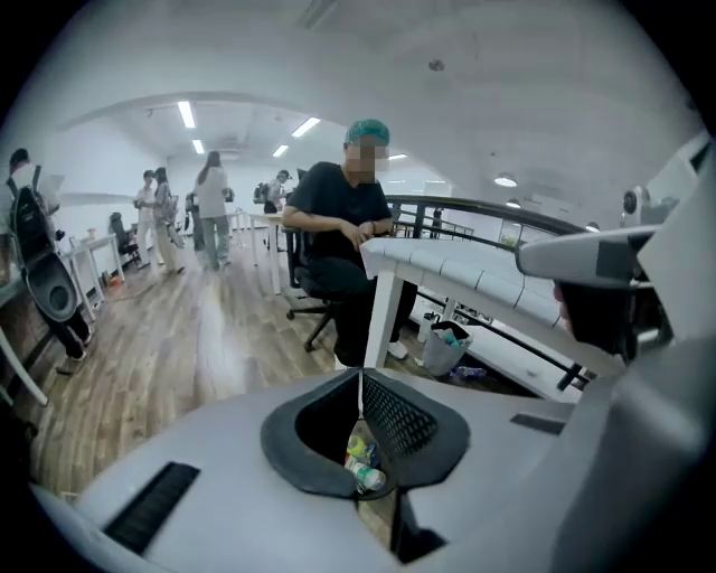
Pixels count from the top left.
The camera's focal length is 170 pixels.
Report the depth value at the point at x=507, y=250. 82.5 cm
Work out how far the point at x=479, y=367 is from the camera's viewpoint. 90.8 cm
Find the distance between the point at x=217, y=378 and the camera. 68.0 cm
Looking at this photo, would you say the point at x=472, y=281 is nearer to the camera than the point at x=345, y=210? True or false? true
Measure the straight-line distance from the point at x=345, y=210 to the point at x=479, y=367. 125.3 cm
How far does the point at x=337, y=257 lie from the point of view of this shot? 80.6 cm
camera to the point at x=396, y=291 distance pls 42.7 cm
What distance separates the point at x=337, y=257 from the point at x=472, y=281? 64.4 cm
